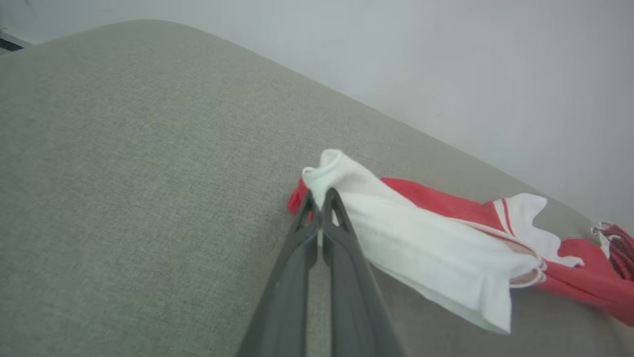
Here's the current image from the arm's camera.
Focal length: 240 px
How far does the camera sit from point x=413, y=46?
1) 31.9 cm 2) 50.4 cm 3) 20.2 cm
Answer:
2
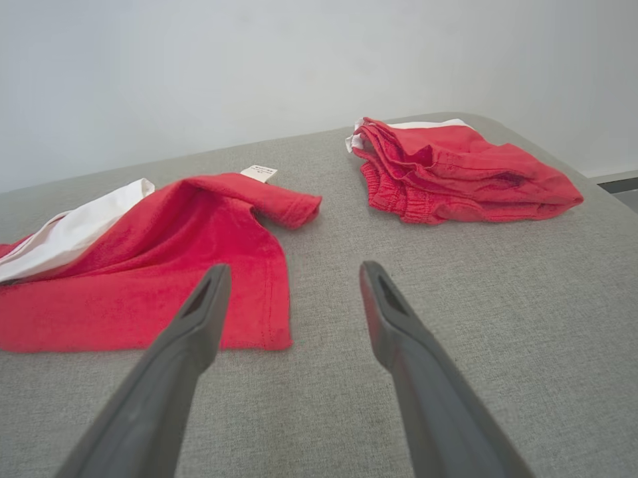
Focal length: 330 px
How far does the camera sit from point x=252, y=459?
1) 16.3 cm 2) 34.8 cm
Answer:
1
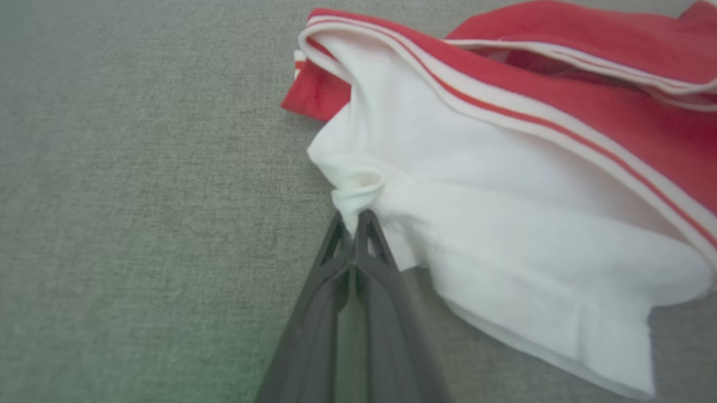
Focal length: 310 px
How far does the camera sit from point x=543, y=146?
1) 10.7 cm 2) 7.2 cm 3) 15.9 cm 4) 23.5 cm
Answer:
1
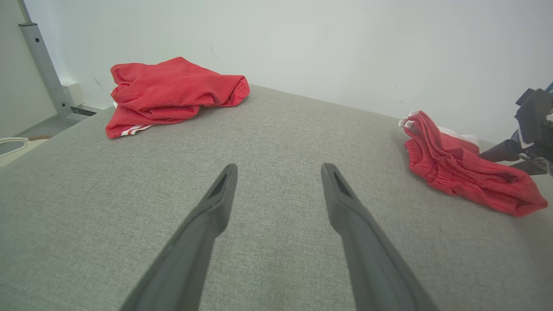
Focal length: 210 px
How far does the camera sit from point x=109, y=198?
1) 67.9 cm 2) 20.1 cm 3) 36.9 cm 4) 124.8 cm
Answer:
2
